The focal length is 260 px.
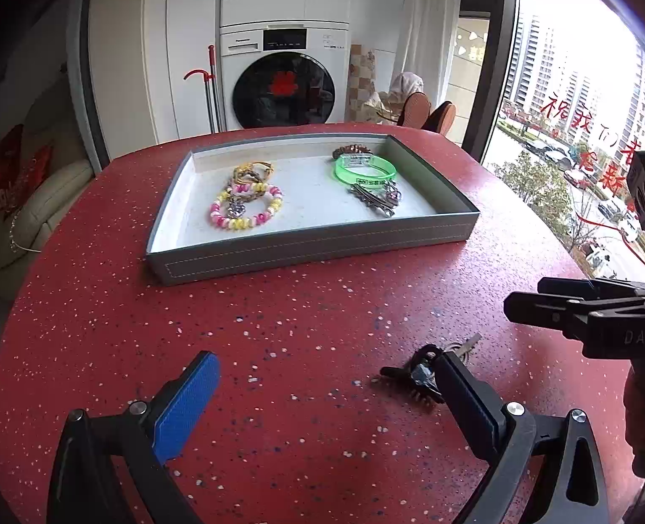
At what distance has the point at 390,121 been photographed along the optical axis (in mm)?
946

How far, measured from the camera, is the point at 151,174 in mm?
331

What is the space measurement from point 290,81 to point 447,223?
1.170m

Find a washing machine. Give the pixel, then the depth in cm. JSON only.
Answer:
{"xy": [284, 75], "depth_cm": 97.6}

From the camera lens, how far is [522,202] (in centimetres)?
32.1

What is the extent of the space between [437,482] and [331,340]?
0.113 metres

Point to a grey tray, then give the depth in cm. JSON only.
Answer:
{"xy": [316, 243], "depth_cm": 19.1}

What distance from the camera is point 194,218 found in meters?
0.240

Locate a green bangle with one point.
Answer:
(365, 170)

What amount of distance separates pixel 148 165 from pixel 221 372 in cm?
40.7

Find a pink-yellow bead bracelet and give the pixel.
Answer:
(245, 210)

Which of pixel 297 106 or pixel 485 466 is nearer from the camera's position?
pixel 485 466

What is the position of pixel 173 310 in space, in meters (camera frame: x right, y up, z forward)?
(-0.110, -0.035, 0.167)

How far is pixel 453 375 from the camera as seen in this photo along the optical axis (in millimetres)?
85

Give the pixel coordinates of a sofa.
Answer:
[38, 193]

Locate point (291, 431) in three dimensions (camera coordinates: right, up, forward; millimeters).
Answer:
(-17, -91, 118)

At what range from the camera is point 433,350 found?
0.443 feet

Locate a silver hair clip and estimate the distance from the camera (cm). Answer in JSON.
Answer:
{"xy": [373, 200], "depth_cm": 25.6}

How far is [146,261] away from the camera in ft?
0.660

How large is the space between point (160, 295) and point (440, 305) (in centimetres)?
21.9

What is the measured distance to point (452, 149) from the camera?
17.65 inches

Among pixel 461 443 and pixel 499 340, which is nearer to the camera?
pixel 461 443

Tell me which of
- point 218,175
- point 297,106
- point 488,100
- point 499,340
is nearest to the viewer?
point 499,340
